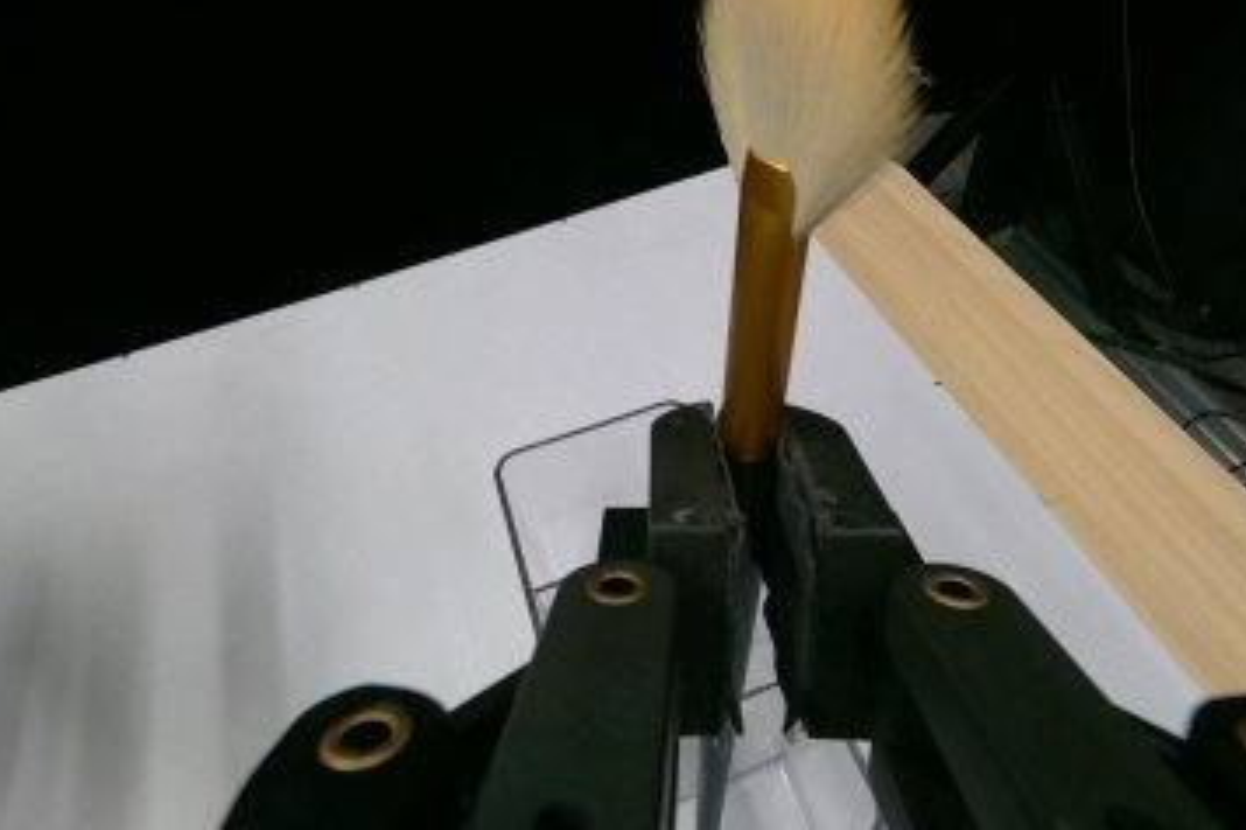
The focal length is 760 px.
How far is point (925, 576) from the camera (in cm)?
7.0
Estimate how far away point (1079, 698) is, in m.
0.06
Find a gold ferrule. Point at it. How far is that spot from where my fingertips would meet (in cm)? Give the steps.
Where the fingertips would meet: at (724, 455), depth ≈ 11.2 cm
Gold ferrule: at (771, 250), depth ≈ 8.4 cm
Forward = object depth − fingertip depth = 8.4 − 11.2 = -2.8 cm
Right of the fingertips ≈ 0.3 cm
Down from the fingertips ≈ -2.4 cm
Straight-line distance = √(forward² + right² + down²) = √((-2.8)² + 0.3² + (-2.4)²) = 3.7 cm
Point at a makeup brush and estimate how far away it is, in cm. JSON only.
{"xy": [792, 113], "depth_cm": 8.1}
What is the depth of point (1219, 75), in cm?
105.3
